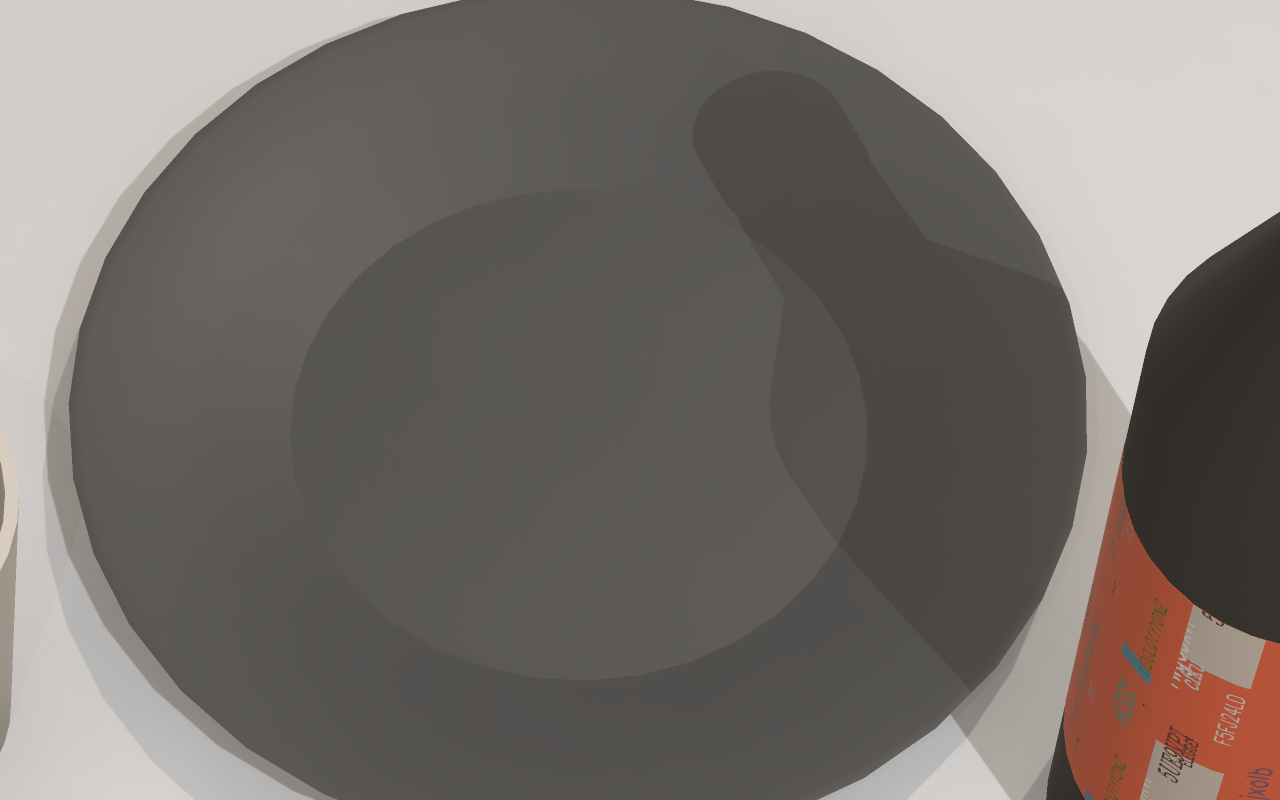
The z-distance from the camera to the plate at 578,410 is 38.0 inches.
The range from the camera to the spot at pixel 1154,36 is 40.7 inches.
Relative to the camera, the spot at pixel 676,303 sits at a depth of 38.7 inches.
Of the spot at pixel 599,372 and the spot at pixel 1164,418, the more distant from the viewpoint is the spot at pixel 599,372.
